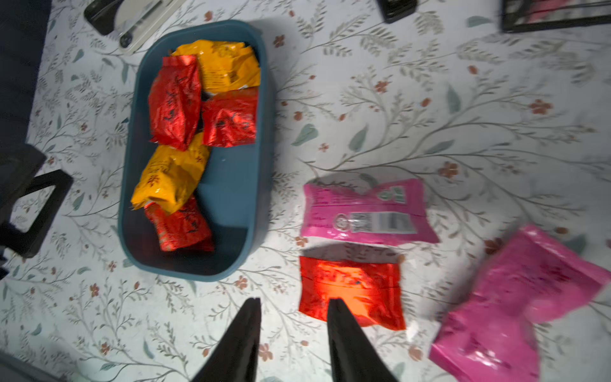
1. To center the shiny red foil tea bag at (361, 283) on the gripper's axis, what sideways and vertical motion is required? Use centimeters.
right 5.9 centimetres and down 7.4 centimetres
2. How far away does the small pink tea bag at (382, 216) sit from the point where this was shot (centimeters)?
17.3 centimetres
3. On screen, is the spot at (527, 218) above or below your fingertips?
above
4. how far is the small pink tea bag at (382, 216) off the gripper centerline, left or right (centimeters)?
right 6.9 centimetres
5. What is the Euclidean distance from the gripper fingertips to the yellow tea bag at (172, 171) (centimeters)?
20.6 centimetres
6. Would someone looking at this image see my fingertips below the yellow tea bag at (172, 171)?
yes
